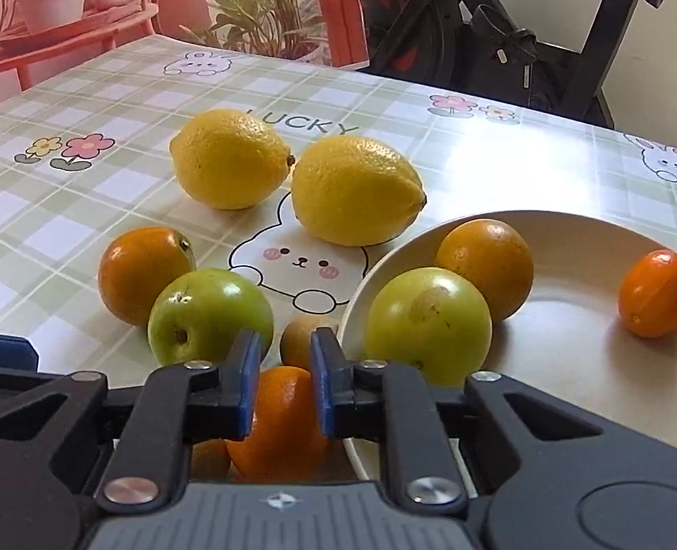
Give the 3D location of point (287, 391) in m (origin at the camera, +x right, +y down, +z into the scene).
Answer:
(-0.015, 0.035, 0.153)

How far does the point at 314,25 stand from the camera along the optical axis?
106.4 cm

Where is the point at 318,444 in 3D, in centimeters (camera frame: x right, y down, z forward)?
(-0.5, 5.1, 15.0)

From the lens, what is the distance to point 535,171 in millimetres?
323

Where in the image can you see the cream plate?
(630, 415)

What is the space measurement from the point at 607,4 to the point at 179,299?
0.909 m

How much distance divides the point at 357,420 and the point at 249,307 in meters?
0.091

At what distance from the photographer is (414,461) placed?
0.221 ft

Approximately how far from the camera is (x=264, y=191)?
0.264 meters

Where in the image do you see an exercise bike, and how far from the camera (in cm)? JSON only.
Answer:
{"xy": [526, 36], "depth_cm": 75.2}

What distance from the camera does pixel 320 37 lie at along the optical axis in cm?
108.3

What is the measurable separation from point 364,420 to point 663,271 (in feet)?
0.557

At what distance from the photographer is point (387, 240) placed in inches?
9.86

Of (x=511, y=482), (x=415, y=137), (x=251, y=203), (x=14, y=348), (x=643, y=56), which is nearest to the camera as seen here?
(x=511, y=482)

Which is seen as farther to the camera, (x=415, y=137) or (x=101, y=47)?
(x=101, y=47)

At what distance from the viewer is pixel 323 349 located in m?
0.117

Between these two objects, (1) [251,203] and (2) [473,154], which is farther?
(2) [473,154]

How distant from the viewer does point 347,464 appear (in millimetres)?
165

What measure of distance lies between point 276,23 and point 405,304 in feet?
3.336

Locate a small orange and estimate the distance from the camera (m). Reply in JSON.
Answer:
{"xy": [657, 292], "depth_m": 0.190}

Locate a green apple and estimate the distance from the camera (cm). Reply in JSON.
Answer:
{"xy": [429, 322], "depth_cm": 16.3}
